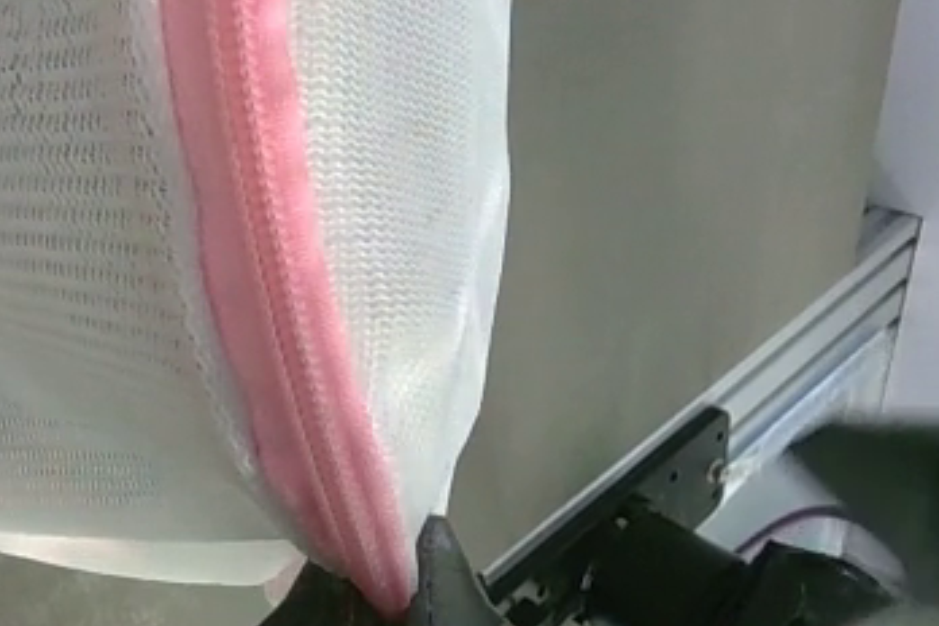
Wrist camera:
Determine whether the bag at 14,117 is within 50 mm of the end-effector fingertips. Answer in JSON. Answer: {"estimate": false}
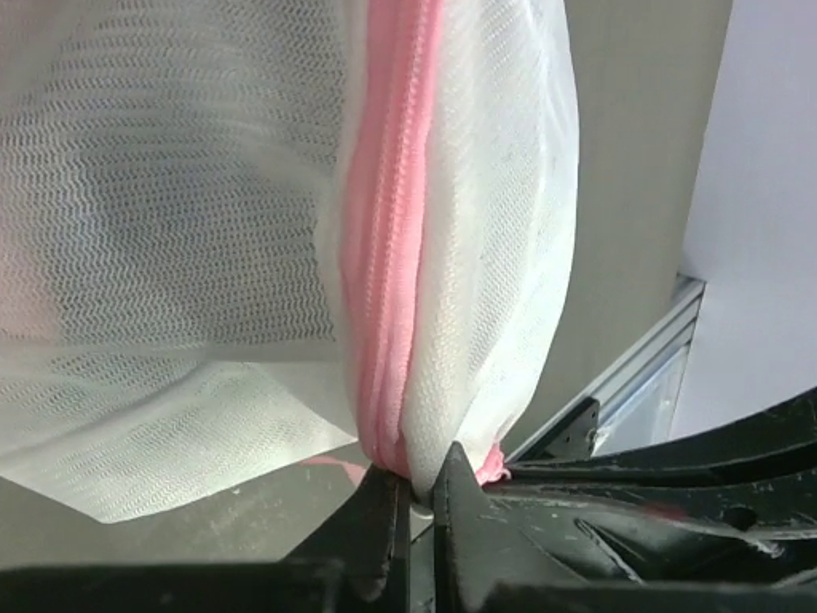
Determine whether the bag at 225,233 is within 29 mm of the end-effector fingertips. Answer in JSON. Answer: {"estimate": false}
